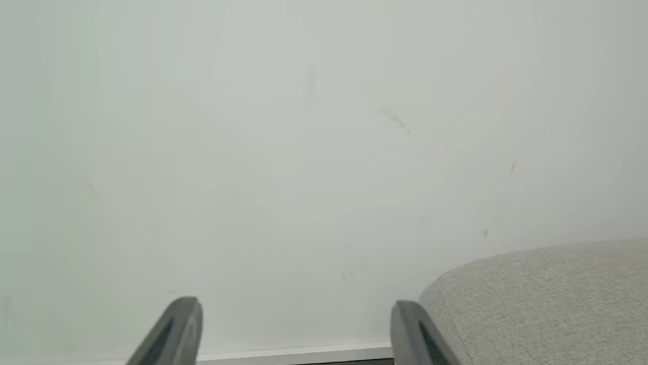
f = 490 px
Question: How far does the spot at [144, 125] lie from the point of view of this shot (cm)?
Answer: 67.0cm

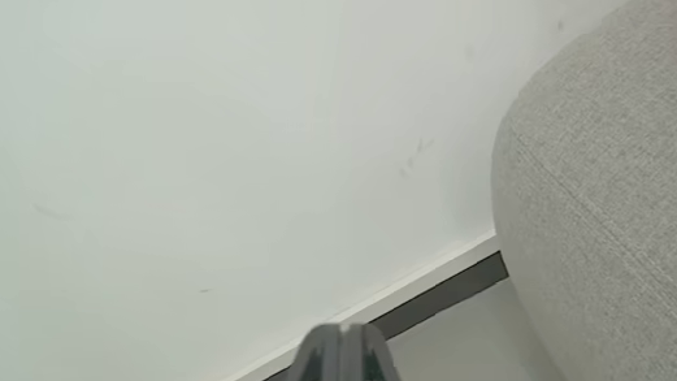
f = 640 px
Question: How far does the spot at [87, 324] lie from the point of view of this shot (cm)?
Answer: 76.5cm

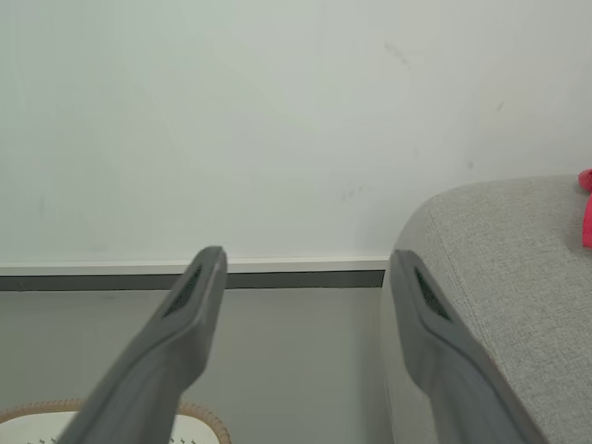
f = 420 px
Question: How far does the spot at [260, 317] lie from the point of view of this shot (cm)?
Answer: 78.2cm

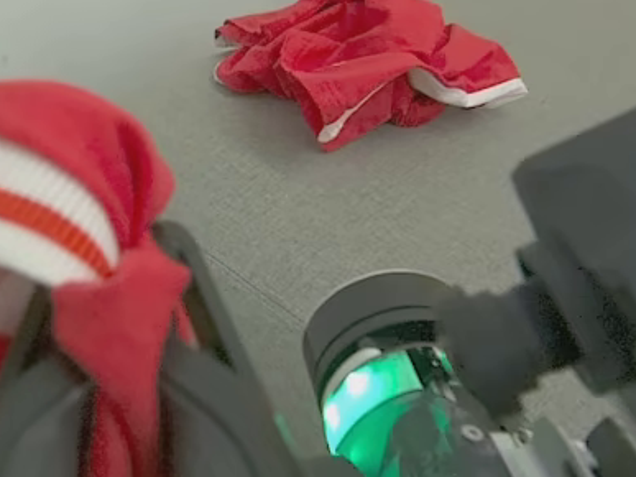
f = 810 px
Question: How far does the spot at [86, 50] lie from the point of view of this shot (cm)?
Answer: 90.4cm

